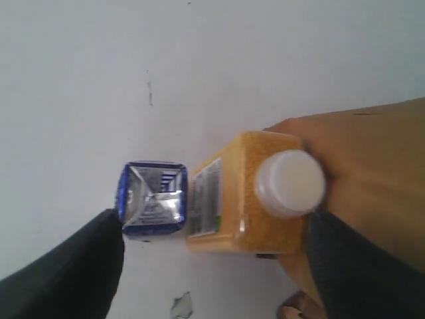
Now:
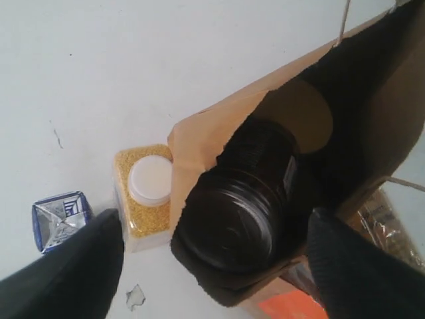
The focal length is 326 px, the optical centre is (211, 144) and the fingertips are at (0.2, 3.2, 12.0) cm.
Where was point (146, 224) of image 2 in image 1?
[255, 234]
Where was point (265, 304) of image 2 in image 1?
out of view
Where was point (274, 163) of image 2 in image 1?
out of view
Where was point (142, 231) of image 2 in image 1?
[248, 242]
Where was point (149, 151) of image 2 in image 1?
[281, 142]
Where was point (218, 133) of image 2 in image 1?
out of view
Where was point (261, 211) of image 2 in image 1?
out of view
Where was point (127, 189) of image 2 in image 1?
[251, 183]
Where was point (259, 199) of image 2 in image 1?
out of view
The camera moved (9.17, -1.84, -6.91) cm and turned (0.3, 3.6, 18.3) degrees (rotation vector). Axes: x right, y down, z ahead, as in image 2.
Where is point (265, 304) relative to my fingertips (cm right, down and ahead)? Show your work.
In image 1: out of view, so can't triangulate
Depth by eye ~ 30.7 cm
Right of the camera ~ 5.0 cm
Down from the camera ~ 14.8 cm
Offset = (right, down, depth) - fingertips = (5.0, 14.8, 30.7) - (0.2, 3.2, 12.0) = (4.8, 11.6, 18.7) cm
Is that point where the fingertips would close? no
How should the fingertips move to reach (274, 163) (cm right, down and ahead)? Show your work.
In image 1: out of view, so can't triangulate
Depth by eye ~ 24.9 cm
Right of the camera = (x - centre x) * depth / focal length = (274 - 211) * 24.9 / 326 = 4.8 cm
Down from the camera = (y - centre y) * depth / focal length = (163 - 144) * 24.9 / 326 = 1.5 cm
Offset = (right, down, depth) - fingertips = (4.8, 1.5, 24.9) - (0.2, 3.2, 12.0) = (4.6, -1.7, 12.9) cm
Is that point where the fingertips would close? no
